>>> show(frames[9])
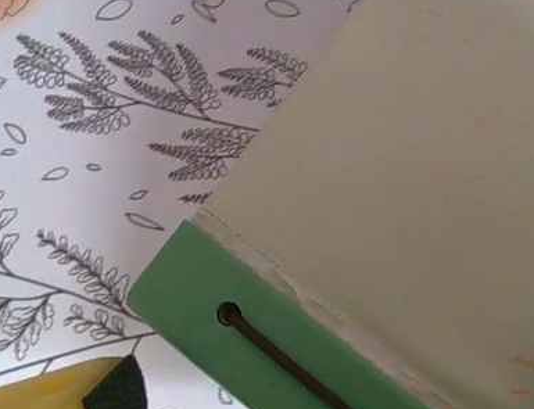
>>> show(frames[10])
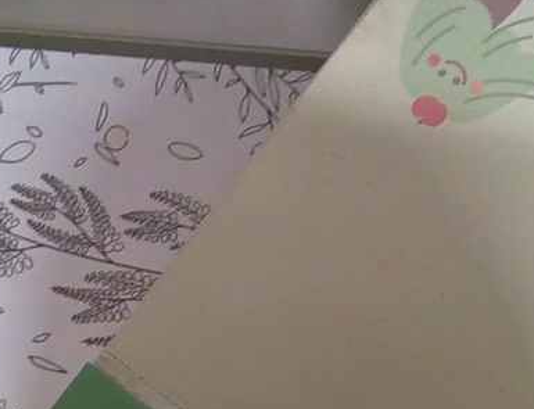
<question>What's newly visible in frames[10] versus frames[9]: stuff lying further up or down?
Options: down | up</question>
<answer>up</answer>
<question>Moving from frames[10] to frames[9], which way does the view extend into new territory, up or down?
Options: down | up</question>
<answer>down</answer>
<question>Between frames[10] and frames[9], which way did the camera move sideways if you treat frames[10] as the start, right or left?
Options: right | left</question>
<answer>left</answer>
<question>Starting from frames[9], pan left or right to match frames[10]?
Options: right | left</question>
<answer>right</answer>
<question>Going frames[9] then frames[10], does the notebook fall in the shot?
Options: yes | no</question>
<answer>yes</answer>
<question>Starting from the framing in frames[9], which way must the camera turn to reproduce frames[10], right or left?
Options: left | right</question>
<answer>right</answer>
